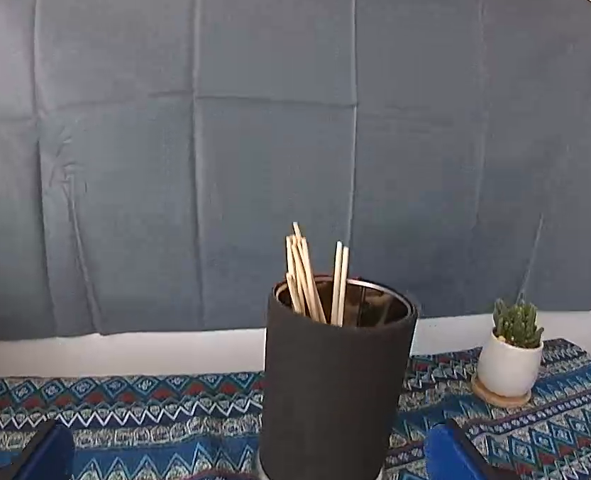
**Depth ordering question: point (344, 439) in front of point (72, 93) relative to the camera?
A) No B) Yes**
B

**Please compute the straight-line distance between point (436, 102) and point (344, 439).
A) 993 millimetres B) 480 millimetres**
B

**How far away from the viewer does point (436, 102) sit?
A) 580 millimetres B) 841 millimetres**
A

**Is it point (316, 401) or point (202, 59) that's farther from the camera?
A) point (202, 59) B) point (316, 401)**
A

**Estimate how far from the lens point (514, 191) is.
A) 1163 millimetres B) 648 millimetres C) 201 millimetres D) 361 millimetres**
B

**What's the depth of point (409, 418) in this frame?
A) 425 millimetres B) 290 millimetres**
A

**Between point (409, 418) and point (514, 191), how far is it?
A) 422 millimetres B) 809 millimetres**
A

